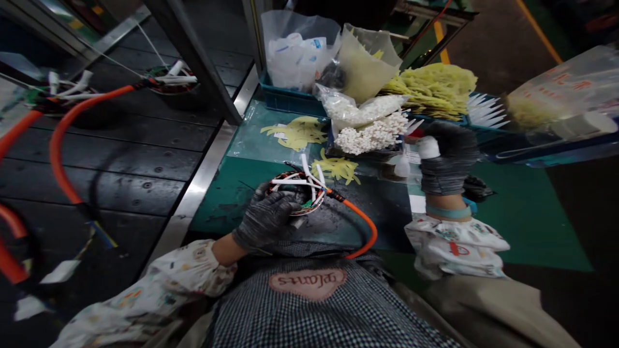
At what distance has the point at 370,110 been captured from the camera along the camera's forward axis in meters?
0.286

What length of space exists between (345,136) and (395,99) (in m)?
0.133

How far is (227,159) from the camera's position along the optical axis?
14.62 inches

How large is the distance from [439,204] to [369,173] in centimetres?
19.1

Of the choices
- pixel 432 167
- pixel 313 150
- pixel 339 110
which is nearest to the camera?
pixel 432 167

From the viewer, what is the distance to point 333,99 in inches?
11.09

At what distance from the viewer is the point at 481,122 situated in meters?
0.443

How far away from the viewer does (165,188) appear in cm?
34.9

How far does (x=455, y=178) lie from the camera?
8.87 inches

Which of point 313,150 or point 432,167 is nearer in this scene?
point 432,167

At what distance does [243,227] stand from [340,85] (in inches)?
18.02

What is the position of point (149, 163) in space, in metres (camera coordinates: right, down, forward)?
(-0.374, -0.035, 0.361)

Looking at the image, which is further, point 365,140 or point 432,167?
point 365,140

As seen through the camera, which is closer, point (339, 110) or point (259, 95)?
point (339, 110)

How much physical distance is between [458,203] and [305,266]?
1.016 ft

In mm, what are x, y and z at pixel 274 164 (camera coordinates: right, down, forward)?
(-83, -33, 383)

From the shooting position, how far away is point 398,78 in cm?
38.5

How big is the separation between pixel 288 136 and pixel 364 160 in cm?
23.1

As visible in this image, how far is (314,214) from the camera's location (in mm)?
358

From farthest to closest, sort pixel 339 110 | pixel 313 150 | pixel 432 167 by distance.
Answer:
pixel 313 150 > pixel 339 110 > pixel 432 167

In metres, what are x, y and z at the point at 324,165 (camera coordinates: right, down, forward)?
(0.045, -0.033, 0.403)

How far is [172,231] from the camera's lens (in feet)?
1.045

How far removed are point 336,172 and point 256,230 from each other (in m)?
0.257
